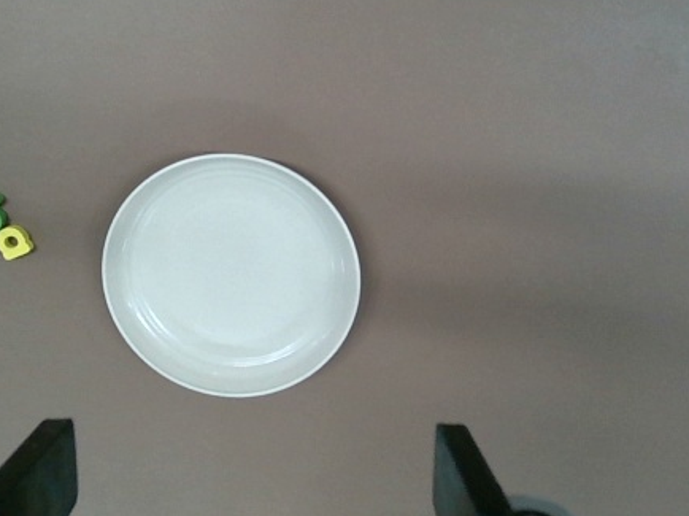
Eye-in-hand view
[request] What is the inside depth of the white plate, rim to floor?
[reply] 19 mm
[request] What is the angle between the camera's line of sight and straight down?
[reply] 19 deg
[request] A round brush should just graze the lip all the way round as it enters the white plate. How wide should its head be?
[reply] 189 mm
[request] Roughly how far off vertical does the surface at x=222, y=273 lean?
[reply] 89 deg
